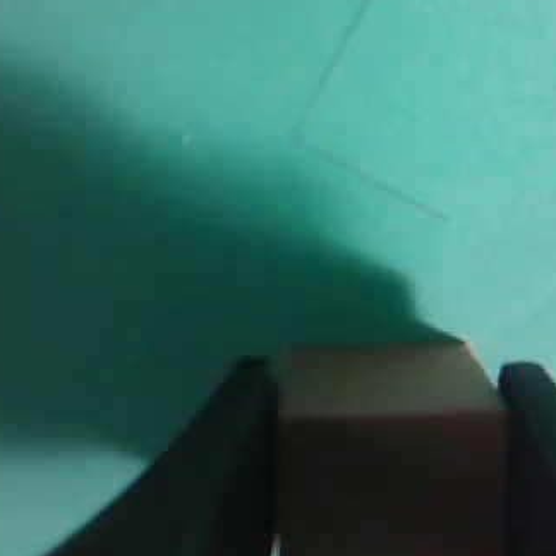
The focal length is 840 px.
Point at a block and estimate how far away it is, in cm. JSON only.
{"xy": [393, 431], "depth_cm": 10.5}
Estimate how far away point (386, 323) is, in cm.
13.7
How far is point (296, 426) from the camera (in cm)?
10.4
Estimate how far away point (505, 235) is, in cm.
13.6
